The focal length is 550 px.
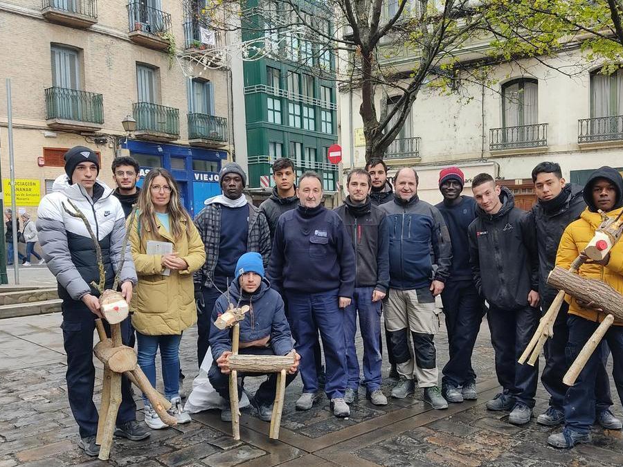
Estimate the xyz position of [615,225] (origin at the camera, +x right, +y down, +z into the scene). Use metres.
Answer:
(1.94, -0.05, 3.42)

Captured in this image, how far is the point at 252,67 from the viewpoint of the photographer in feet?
96.5

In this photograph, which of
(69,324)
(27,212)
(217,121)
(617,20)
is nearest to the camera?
(69,324)

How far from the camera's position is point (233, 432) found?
416cm

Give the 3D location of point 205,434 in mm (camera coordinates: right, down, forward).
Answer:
(-806, 1531, 4269)

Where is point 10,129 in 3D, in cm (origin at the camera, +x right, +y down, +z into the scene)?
(-600, -209, 1142)

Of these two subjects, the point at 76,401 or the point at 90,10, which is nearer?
the point at 76,401

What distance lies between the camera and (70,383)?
13.1 feet

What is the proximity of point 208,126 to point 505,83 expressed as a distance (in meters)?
13.4

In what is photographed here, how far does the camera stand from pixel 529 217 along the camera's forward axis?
14.5 ft

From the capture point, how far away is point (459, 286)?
4.93 metres

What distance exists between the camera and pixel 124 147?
881 inches

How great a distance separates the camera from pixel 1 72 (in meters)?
18.6

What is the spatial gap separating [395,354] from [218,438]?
5.84 ft

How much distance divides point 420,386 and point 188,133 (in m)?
21.8

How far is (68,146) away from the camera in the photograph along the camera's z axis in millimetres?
20367

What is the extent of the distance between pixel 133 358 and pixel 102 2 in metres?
21.2

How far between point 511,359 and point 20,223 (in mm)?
18074

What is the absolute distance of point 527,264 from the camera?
444 cm

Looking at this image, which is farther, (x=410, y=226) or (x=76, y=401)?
(x=410, y=226)

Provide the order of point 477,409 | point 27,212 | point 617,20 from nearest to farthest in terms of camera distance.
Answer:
point 477,409, point 617,20, point 27,212

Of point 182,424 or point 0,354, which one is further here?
point 0,354

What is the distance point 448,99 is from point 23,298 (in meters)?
14.1
